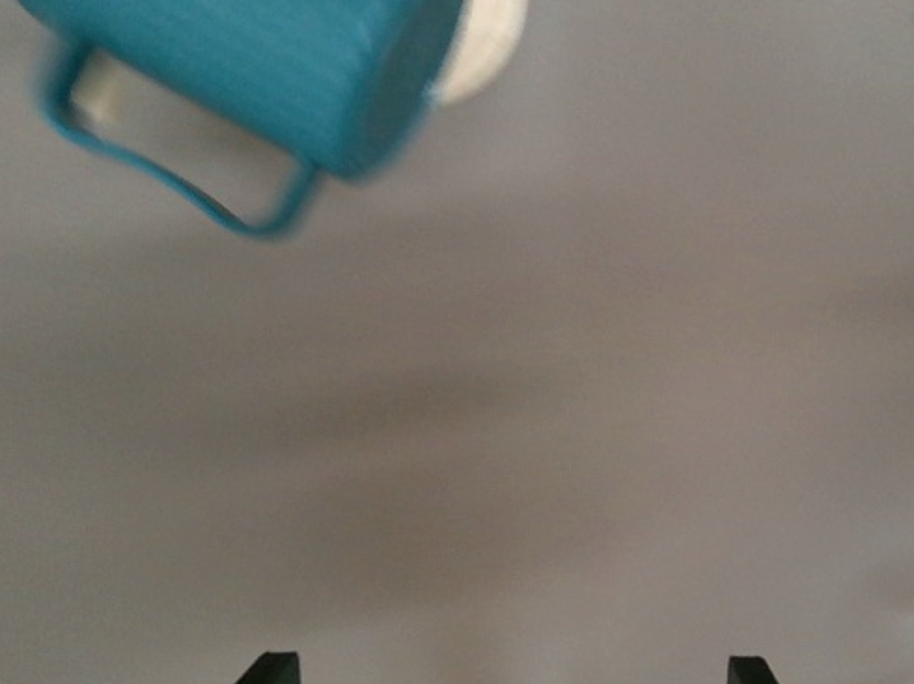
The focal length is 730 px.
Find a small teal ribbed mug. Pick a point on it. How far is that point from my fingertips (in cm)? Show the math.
Where the fingertips would meet: pixel (518, 668), depth ≈ 16.4 cm
Small teal ribbed mug: pixel (316, 41), depth ≈ 20.6 cm
Ahead = object depth − fingertip depth = 20.6 − 16.4 = 4.2 cm
Right of the fingertips ≈ -6.1 cm
Down from the fingertips ≈ -16.4 cm
Straight-line distance = √(ahead² + right² + down²) = √(4.2² + (-6.1)² + (-16.4)²) = 18.0 cm
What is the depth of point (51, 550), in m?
0.478
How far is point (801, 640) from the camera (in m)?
0.720
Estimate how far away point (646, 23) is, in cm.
45.9
